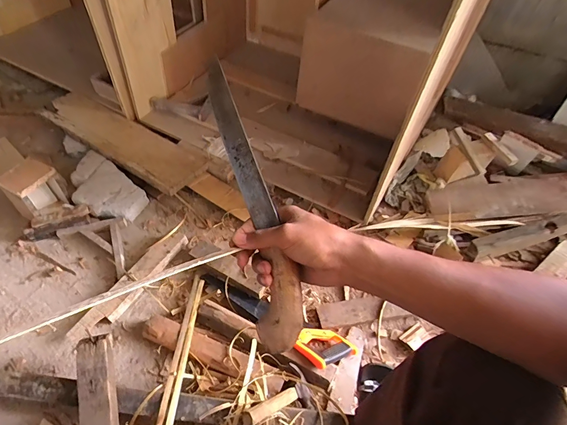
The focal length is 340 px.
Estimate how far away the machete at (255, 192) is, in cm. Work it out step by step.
Edge pixels: (216, 59), (276, 354)
Physical size ~ 35.4 cm
Size in the image = sqrt((276 - 216)**2 + (354 - 59)**2) = 301 px
Depth = focal length * physical size / size in the image = 340 * 35.4 / 301 = 40.0 cm
